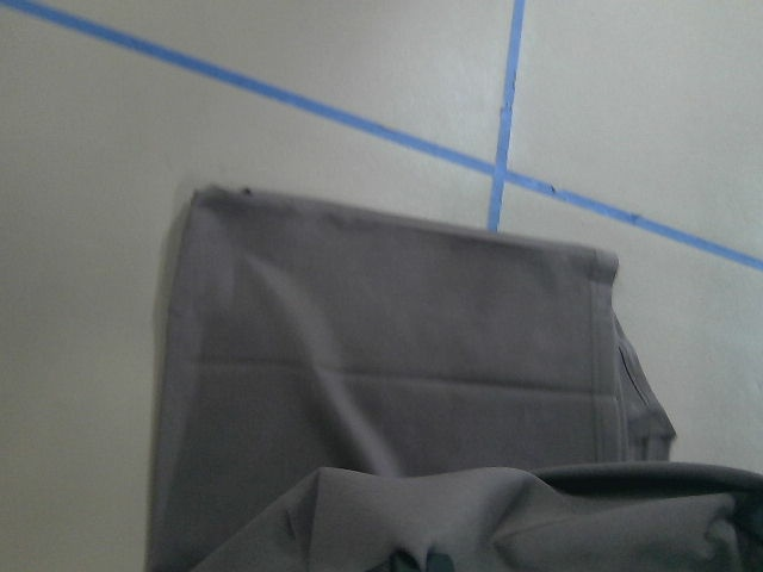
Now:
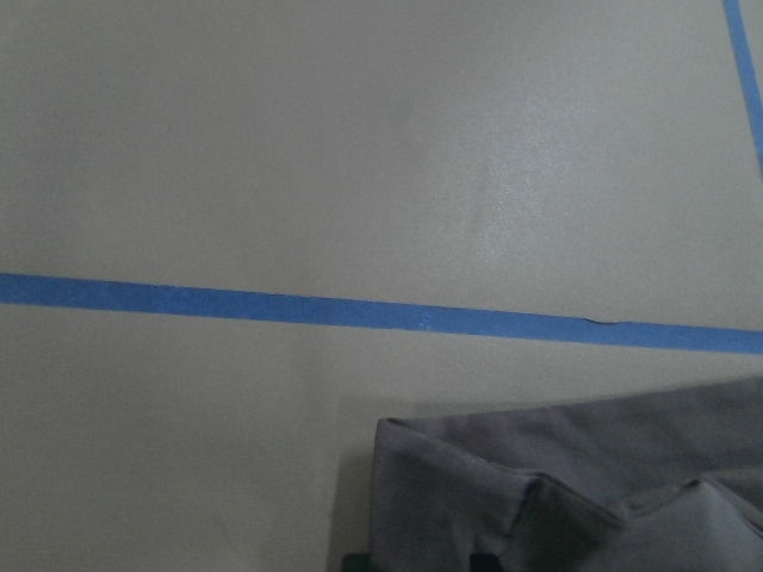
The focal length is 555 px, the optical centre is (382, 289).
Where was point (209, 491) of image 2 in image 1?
[164, 144]
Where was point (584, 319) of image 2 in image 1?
[377, 125]
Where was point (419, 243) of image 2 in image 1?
[297, 65]
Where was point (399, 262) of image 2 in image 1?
[284, 71]
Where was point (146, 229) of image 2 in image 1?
[155, 19]
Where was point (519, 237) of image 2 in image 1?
[353, 77]
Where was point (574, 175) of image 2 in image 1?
[393, 56]
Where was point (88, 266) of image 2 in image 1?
[123, 29]
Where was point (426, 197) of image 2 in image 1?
[307, 44]
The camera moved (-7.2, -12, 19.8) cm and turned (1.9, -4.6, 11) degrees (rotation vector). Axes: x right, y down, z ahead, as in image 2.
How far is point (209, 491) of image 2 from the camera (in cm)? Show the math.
In image 1: (164, 144)
Lens distortion: small
Without the rotation = (164, 144) rotated by (-1.9, 4.6, -11) degrees = (194, 206)
Parallax in y = 206 - 491 = -285 px
Pixels from centre = 206 - 289 = -83 px
Depth = (focal length * move down - pixels from centre * move ahead) / parallax = (555 * (-12) - (-83) * 19.8) / (-285) = (-6660 - (-1643.4)) / (-285) = -5016.6 / (-285) = 17.6 cm
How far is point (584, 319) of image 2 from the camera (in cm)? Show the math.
In image 1: (377, 125)
Lens distortion: small
Without the rotation = (377, 125) rotated by (-1.9, 4.6, -11) degrees = (392, 144)
Parallax in x = 392 - 584 = -192 px
Pixels from centre = 392 - 382 = 10 px
Depth = (focal length * move right - pixels from centre * move ahead) / parallax = (555 * (-7.2) - 10 * 19.8) / (-192) = (-3996 - 198) / (-192) = -4194 / (-192) = 21.8 cm
